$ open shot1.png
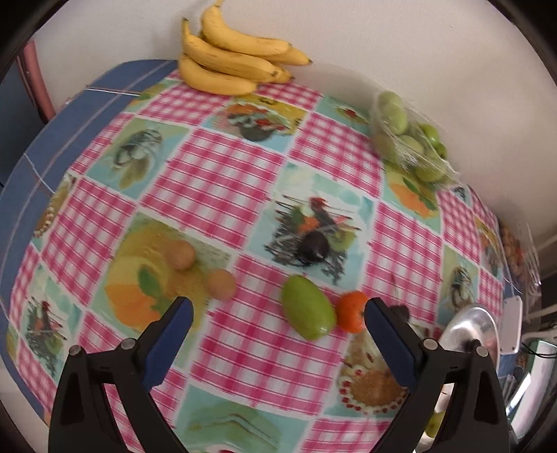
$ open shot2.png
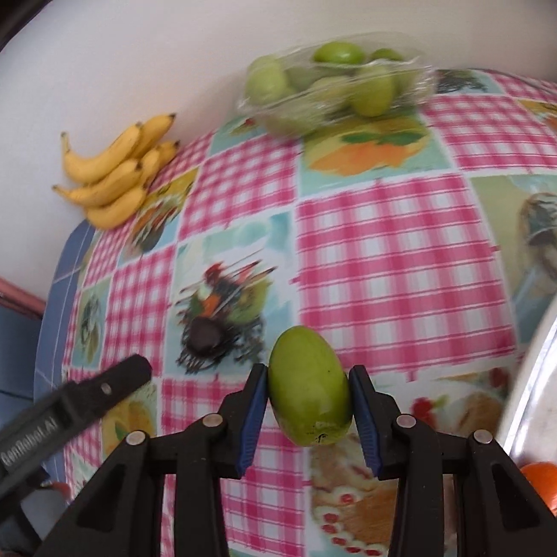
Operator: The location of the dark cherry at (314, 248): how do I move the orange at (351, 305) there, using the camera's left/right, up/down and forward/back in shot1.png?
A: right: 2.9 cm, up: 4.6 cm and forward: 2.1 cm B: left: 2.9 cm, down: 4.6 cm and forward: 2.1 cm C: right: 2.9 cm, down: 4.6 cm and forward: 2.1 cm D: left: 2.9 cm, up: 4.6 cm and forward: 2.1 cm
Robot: D
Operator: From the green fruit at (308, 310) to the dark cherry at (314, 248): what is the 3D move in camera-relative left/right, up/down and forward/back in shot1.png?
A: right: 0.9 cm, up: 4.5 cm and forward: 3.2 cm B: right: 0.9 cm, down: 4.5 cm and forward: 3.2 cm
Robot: A
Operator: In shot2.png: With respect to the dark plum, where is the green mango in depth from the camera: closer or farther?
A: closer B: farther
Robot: A
